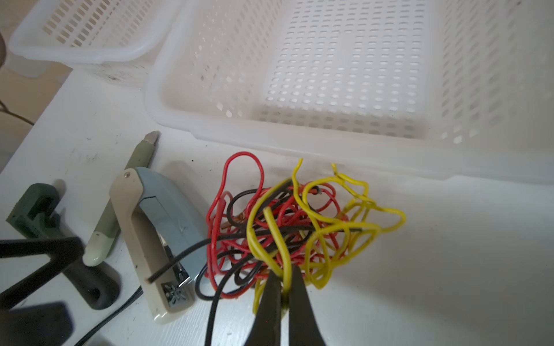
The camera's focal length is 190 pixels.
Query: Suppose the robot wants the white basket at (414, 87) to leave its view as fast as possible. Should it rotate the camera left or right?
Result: left
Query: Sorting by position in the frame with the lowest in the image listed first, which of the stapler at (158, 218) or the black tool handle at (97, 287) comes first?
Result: the black tool handle
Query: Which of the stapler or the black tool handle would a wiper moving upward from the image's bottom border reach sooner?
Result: the black tool handle
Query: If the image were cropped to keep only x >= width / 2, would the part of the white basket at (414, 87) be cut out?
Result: no
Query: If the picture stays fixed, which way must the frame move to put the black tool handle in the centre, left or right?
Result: left
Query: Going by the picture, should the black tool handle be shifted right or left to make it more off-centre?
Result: left
